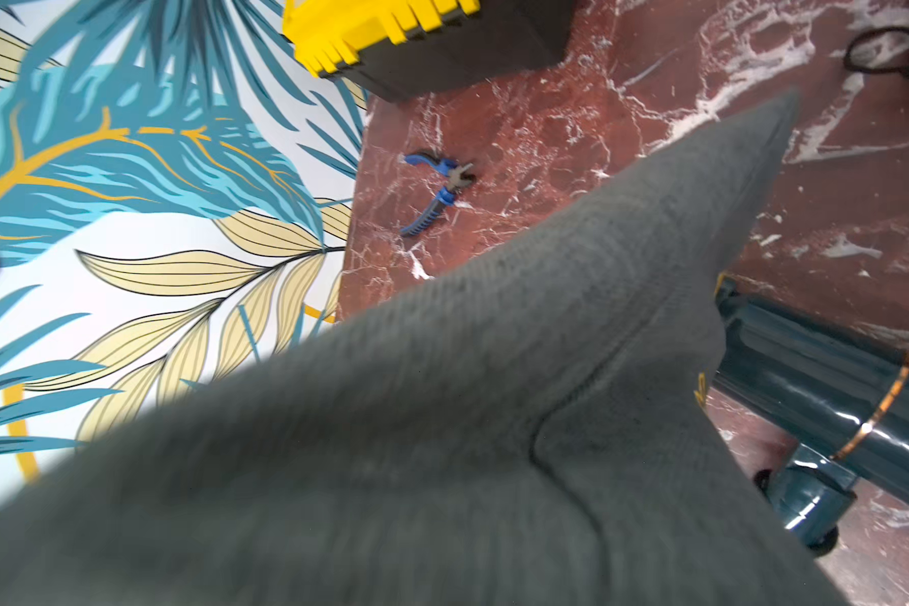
[request] Consider two claims. First: the pliers at (x=439, y=198) is farther from the lens than the teal hair dryer at (x=838, y=390). Second: the teal hair dryer at (x=838, y=390) is farther from the lens than the pliers at (x=439, y=198). Which one is wrong, the first claim or the second claim?
[reply] The second claim
[request] Scanning the photo from top to bottom, which of the pliers at (x=439, y=198) or the teal hair dryer at (x=838, y=390) would you reach first?
[reply] The pliers
[request] Trimming a strip off just one side edge, which side, left or right, would you crop to cut out the pliers at (x=439, y=198) but keep the teal hair dryer at (x=838, y=390)?
[reply] Left
[request] Calling sorted(objects, key=lambda o: o.y) on pixel coordinates with y pointing down, which is last, the pliers at (x=439, y=198) or the teal hair dryer at (x=838, y=390)?
[reply] The teal hair dryer
[request] After a horizontal flip of the picture, which one should I tell a viewer is the rightmost, the pliers at (x=439, y=198) or the teal hair dryer at (x=838, y=390)?
[reply] The pliers
[request] In a depth map where nearer surfaces are rendered brighter, which of the pliers at (x=439, y=198) or the teal hair dryer at (x=838, y=390) would appear darker?
[reply] The pliers
